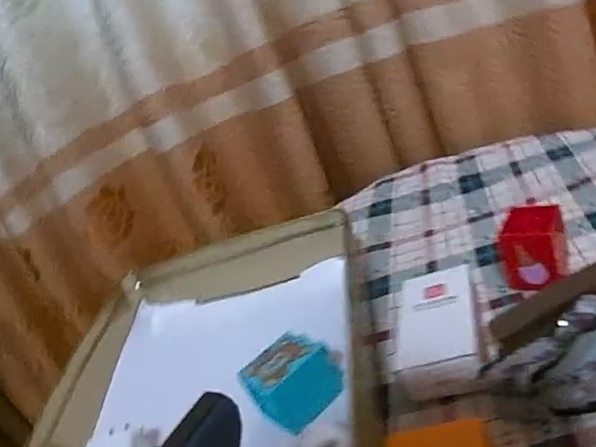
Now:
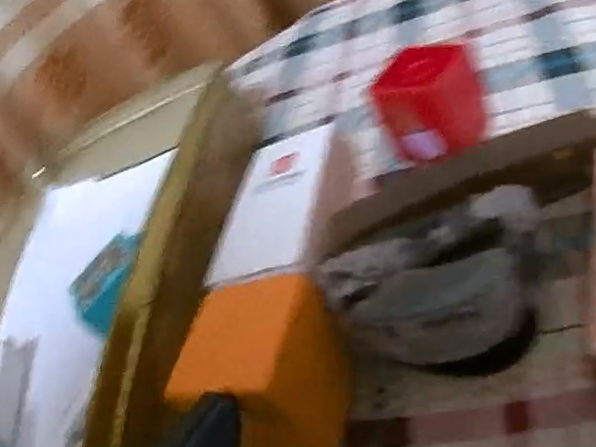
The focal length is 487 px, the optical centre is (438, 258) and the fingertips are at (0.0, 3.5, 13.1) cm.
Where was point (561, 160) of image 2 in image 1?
out of view
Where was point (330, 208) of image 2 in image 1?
[479, 319]
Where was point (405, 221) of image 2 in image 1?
[547, 317]
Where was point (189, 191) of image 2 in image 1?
[352, 307]
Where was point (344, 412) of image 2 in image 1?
[525, 441]
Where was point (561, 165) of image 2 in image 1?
out of view
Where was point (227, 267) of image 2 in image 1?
[408, 360]
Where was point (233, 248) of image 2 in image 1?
[408, 347]
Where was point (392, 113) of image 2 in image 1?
[512, 252]
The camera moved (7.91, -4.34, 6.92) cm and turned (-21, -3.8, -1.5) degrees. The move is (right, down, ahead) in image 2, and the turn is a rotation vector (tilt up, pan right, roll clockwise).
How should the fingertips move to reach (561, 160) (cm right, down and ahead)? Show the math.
In image 1: out of view, so can't triangulate
Estimated depth ~ 15.3 cm
Right of the camera ~ 4.0 cm
Down from the camera ~ -3.2 cm
From the fingertips = (right, down, depth) - fingertips = (4.0, -3.2, 15.3) - (0.0, 3.5, 13.1) = (4.0, -6.7, 2.2) cm
Is that point where the fingertips would close? no
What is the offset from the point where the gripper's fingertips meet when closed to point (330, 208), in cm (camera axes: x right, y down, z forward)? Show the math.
In image 1: (479, 319)
Lens distortion: small
With the camera's turn undone = (479, 319) rotated by (21, 3.8, 1.5) degrees = (514, 139)
Disparity in x = 514 - 330 = 184 px
Pixels from centre = 514 - 438 = 76 px
Depth = (focal length * move right - pixels from centre * move ahead) / disparity = (487 * 7.91 - 76 * 6.92) / 184 = (3852.17 - 525.92) / 184 = 3326.25 / 184 = 18.1 cm
Right of the camera = (x - centre x) * depth / focal length = (330 - 438) * 18.1 / 487 = -4.0 cm
Down from the camera = (y - centre y) * depth / focal length = (208 - 258) * 18.1 / 487 = -1.9 cm
From the fingertips = (right, down, depth) - fingertips = (-4.0, -1.9, 18.1) - (0.0, 3.5, 13.1) = (-4.0, -5.4, 5.0) cm
Is that point where the fingertips would close? no
